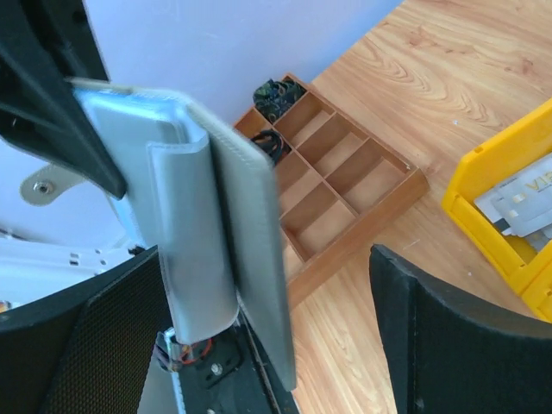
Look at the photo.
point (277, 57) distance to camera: 664 mm.
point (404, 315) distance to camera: 104 mm.
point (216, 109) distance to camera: 690 mm.
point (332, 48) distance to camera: 689 mm.
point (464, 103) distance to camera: 476 mm.
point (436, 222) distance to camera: 421 mm.
